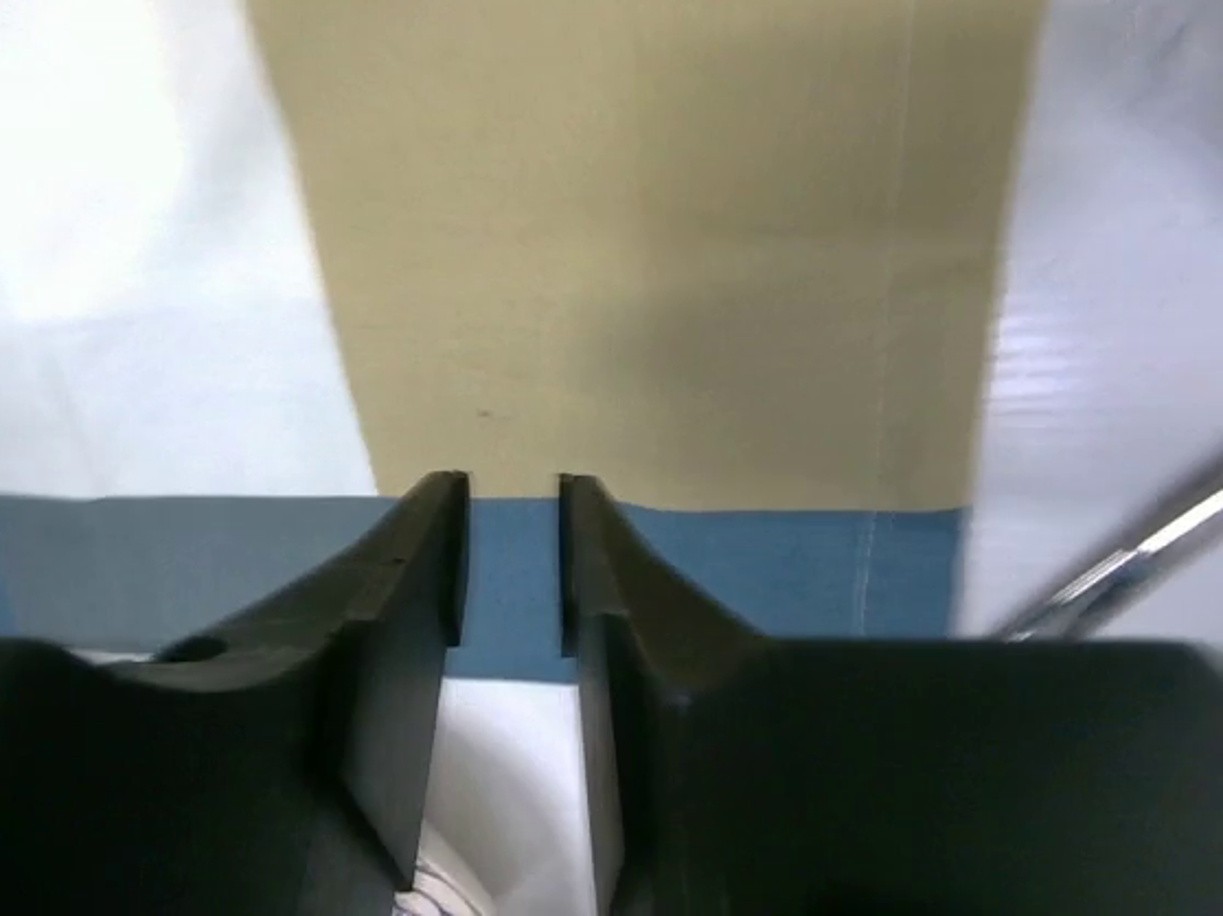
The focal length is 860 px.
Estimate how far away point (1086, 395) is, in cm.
18.5
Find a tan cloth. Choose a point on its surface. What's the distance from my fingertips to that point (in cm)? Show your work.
Where the fingertips would meet: pixel (511, 494), depth ~ 14.9 cm
Tan cloth: pixel (654, 136), depth ~ 17.4 cm
Forward = object depth - fingertip depth = 17.4 - 14.9 = 2.5 cm
Right of the fingertips ~ 2.8 cm
Down from the fingertips ~ -6.9 cm
Straight-line distance = sqrt(forward**2 + right**2 + down**2) = sqrt(2.5**2 + 2.8**2 + (-6.9)**2) = 7.9 cm
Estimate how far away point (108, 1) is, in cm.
17.6
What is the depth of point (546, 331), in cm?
19.8
